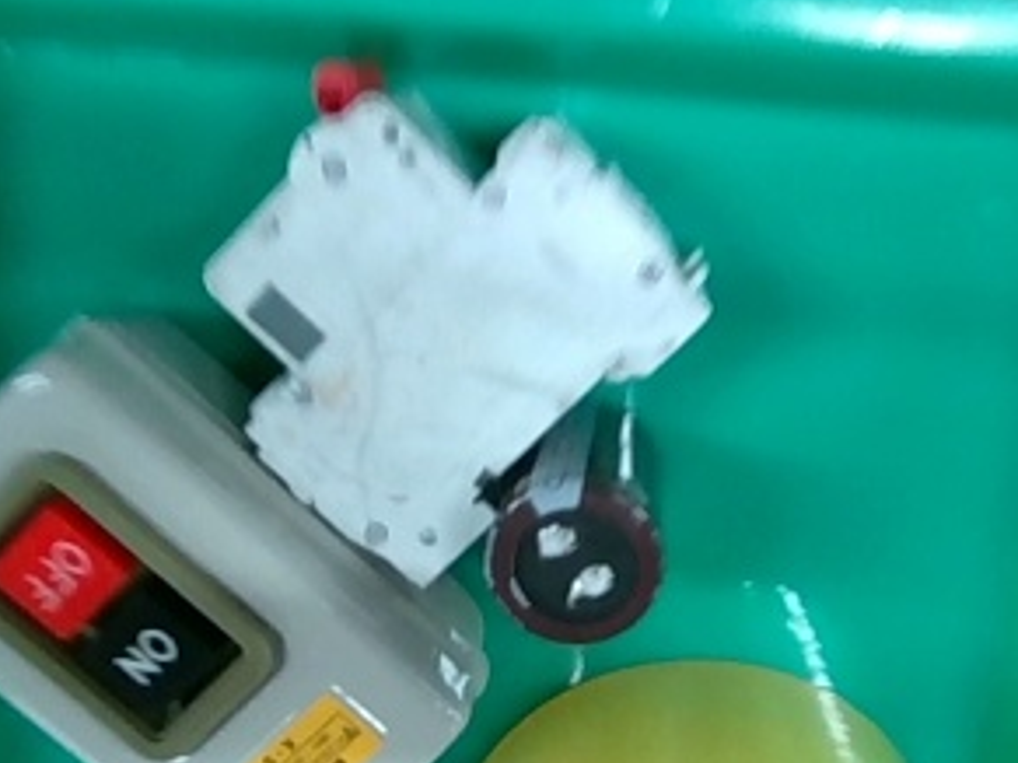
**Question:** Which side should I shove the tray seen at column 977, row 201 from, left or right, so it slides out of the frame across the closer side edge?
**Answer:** Left

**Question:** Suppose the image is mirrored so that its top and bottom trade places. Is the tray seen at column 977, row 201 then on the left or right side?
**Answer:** Right

